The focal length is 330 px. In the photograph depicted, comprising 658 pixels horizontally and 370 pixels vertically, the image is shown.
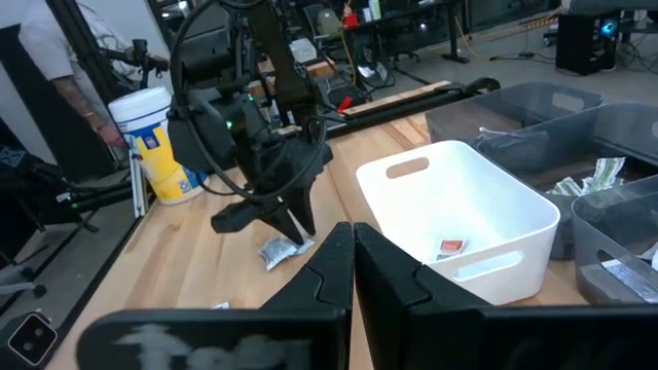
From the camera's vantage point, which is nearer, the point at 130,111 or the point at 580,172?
the point at 580,172

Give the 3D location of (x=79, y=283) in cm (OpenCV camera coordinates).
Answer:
(-153.3, 62.6, 205.1)

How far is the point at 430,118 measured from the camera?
1.729ft

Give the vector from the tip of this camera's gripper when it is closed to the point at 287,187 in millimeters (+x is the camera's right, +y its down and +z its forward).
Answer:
(-54, -13, 259)

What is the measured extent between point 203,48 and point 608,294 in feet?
1.395

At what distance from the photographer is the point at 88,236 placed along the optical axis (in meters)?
2.602

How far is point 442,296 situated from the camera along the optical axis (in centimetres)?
6.1

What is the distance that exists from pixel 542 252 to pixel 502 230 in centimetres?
9.3

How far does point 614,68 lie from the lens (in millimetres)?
2889

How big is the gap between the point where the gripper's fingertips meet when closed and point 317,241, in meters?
0.343

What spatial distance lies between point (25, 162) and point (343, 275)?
95.1cm

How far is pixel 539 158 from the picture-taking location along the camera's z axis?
437 mm

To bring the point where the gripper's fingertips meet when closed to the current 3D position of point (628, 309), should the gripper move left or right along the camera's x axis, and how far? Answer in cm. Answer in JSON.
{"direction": "right", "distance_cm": 2.1}

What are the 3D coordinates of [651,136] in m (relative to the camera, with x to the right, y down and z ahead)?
(0.365, -0.052, 0.372)

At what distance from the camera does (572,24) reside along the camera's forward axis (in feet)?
9.617

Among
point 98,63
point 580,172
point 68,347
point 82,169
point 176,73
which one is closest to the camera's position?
point 176,73

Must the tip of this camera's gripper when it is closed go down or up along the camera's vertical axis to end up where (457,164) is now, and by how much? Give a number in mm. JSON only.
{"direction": "up", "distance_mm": 40}

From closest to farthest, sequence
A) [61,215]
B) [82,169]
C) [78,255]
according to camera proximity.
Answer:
[61,215] < [78,255] < [82,169]

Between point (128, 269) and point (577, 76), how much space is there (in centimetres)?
367.0

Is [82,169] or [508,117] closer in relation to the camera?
[508,117]

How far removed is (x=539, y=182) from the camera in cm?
42.8

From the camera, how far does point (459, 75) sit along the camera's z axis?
3.762 m

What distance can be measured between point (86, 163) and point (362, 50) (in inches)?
133.94

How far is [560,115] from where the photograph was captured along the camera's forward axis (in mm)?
489

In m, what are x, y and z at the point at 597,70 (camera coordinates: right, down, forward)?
(2.391, -0.987, 2.921)

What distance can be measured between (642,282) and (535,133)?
0.242 meters

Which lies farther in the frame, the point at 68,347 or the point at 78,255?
the point at 78,255
